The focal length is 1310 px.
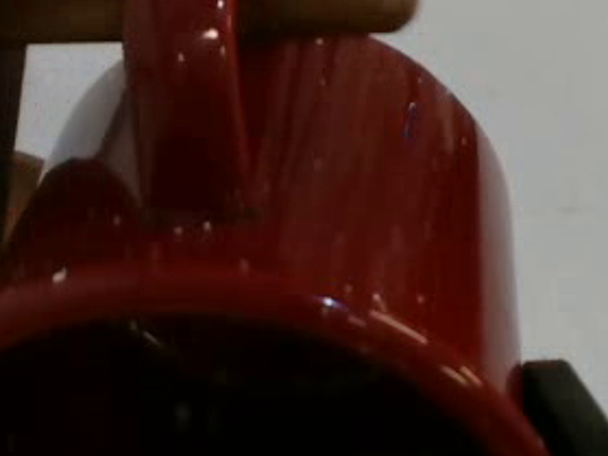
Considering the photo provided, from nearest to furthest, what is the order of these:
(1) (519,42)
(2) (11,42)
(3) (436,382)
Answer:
(3) (436,382)
(2) (11,42)
(1) (519,42)

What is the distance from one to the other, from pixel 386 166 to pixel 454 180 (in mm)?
14

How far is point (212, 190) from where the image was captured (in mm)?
141

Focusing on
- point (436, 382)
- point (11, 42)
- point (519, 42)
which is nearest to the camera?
point (436, 382)

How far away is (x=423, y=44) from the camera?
437 millimetres

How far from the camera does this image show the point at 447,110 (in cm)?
18.7

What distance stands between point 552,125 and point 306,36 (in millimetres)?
264

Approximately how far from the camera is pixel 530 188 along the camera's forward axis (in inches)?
15.97

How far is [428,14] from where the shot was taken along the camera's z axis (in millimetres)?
447

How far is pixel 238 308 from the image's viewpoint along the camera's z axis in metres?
0.134

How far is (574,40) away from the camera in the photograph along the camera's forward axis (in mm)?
457

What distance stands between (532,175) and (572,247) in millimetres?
29

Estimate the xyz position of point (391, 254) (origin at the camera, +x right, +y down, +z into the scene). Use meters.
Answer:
(0.010, 0.003, 0.147)

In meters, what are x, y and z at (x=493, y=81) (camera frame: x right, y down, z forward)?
(0.062, -0.048, 0.433)

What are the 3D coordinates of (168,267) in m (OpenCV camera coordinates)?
(-0.014, 0.004, 0.135)

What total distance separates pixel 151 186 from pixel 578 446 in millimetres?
55

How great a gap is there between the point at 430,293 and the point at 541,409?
0.024 m

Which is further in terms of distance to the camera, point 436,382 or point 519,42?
point 519,42

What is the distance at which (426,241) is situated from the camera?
0.154 meters

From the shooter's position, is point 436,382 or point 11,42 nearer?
point 436,382

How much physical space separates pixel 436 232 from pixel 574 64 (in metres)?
0.306

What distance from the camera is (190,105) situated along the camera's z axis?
0.136 m
